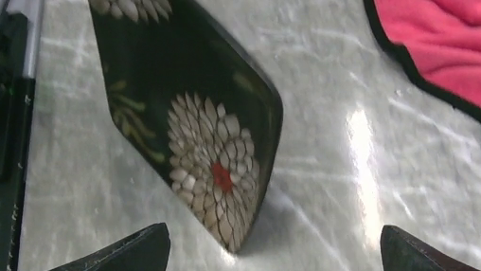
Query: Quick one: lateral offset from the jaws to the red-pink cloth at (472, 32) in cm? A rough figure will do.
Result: Right: 17 centimeters.
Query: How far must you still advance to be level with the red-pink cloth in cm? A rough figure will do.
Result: About 23 centimeters.
